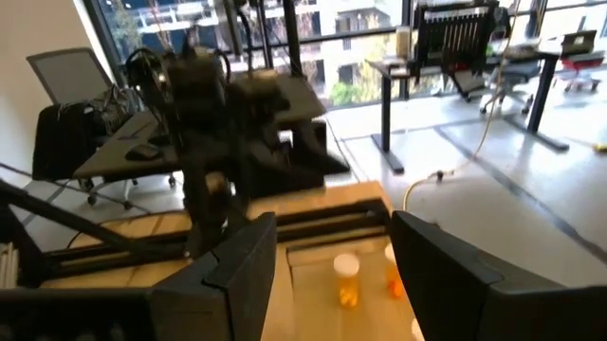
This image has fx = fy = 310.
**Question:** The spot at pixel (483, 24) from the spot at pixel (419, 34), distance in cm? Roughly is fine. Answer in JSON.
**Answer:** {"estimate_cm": 46}

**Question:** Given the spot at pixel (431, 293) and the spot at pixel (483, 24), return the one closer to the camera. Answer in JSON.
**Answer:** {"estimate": "spot at pixel (431, 293)"}

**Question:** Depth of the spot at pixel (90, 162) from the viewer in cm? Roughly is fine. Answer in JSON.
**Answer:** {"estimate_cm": 98}

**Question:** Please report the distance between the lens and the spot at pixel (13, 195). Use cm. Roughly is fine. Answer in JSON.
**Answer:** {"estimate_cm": 54}

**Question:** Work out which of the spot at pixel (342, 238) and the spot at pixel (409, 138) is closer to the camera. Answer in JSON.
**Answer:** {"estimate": "spot at pixel (342, 238)"}

